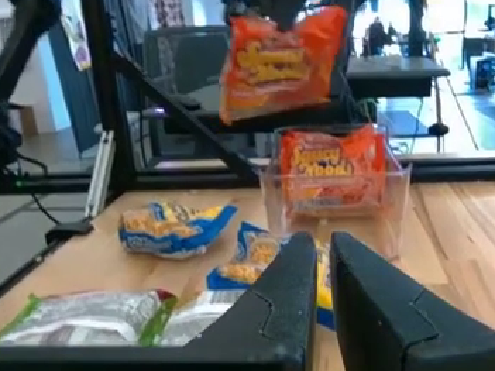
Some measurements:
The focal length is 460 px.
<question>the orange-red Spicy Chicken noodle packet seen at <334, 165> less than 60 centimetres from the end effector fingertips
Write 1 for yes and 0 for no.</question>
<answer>1</answer>
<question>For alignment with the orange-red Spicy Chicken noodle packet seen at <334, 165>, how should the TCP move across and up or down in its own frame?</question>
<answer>4.6 centimetres right, 11.9 centimetres down</answer>
